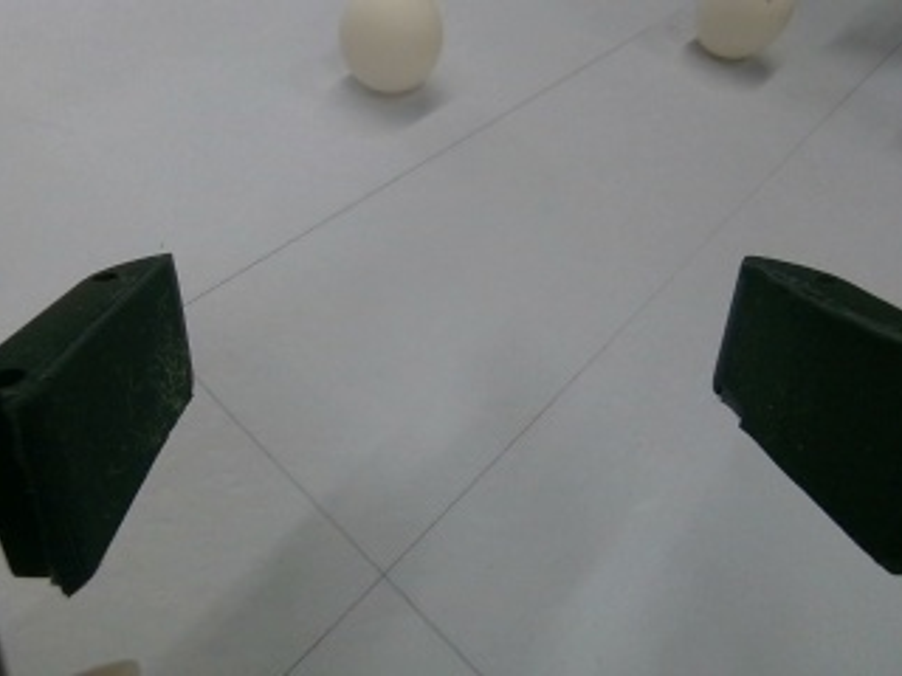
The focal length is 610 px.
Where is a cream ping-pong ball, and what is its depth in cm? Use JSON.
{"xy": [390, 29], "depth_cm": 22.0}
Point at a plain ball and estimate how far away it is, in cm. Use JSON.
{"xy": [739, 35], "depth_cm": 26.6}
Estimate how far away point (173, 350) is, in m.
0.093
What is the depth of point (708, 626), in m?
0.133
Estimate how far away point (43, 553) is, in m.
0.067
